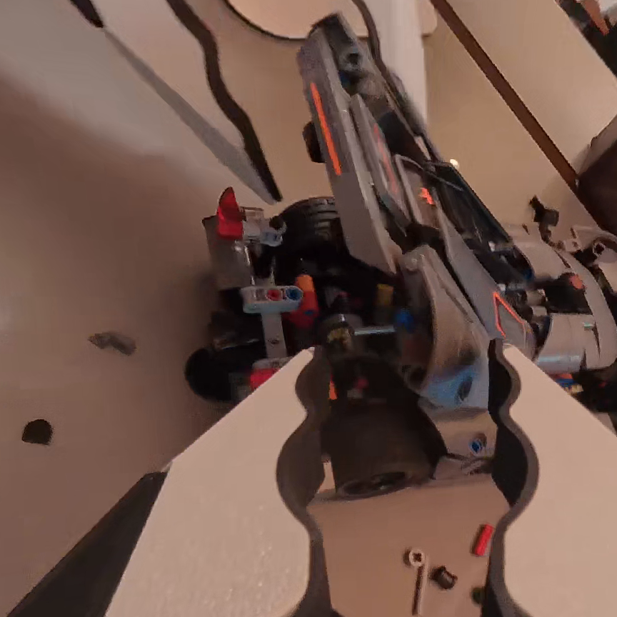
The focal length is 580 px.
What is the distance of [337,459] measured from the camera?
200mm

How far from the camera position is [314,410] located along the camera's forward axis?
12.1 cm

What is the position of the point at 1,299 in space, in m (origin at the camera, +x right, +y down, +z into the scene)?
(-0.109, 0.001, 0.237)

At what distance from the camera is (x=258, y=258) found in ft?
0.80

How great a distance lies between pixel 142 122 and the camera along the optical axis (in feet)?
1.01

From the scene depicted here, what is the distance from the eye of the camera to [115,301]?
25.0cm

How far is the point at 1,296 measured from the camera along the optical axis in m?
0.24

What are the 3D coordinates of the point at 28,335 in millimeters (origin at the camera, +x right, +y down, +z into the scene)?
(-99, 14, 232)

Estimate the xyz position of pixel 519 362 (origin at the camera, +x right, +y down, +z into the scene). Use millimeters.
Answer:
(45, 12, 115)

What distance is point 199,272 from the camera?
0.27 metres

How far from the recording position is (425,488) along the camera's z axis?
9.60 inches

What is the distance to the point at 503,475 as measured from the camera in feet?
0.33
